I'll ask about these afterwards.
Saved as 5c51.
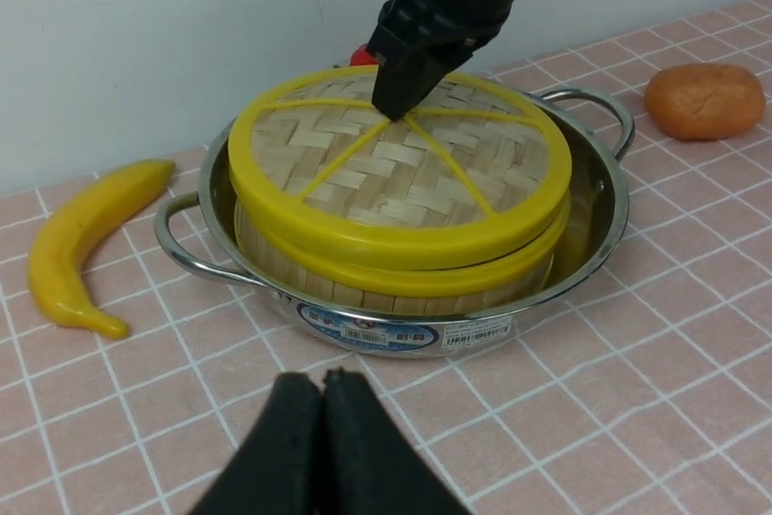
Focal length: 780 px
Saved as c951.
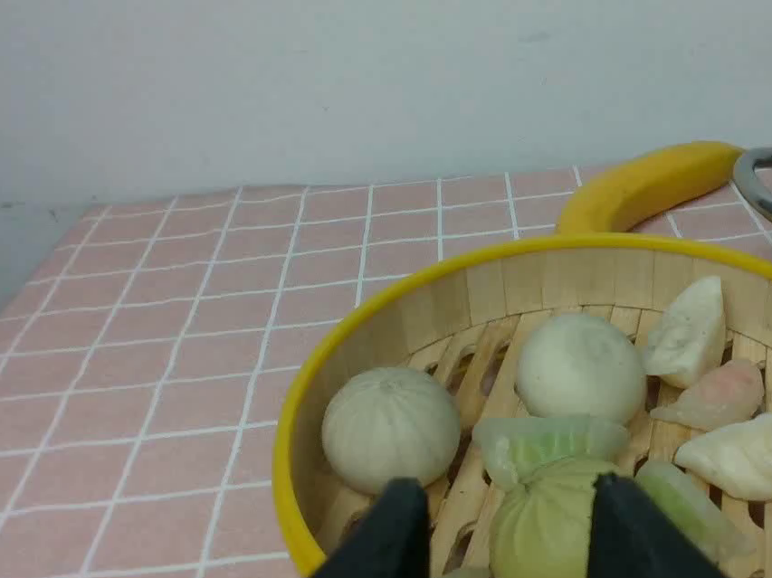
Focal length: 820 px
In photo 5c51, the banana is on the left.
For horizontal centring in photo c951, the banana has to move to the left.
